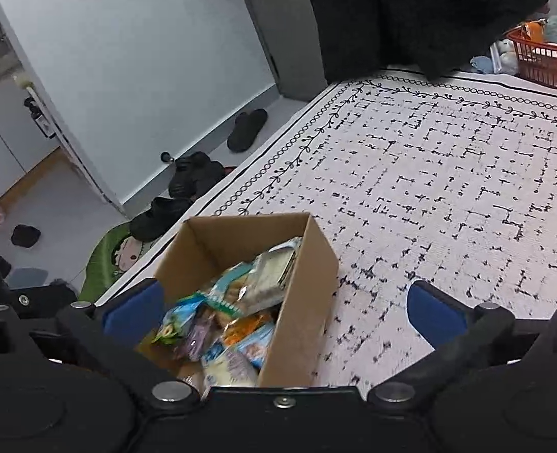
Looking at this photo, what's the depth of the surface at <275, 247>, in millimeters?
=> 345 mm
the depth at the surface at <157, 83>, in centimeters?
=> 128.9 cm
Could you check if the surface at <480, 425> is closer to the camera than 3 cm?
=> no
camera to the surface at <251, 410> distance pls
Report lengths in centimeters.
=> 5.6 cm
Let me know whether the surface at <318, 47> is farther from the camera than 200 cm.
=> no
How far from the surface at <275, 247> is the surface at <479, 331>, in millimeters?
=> 273 mm
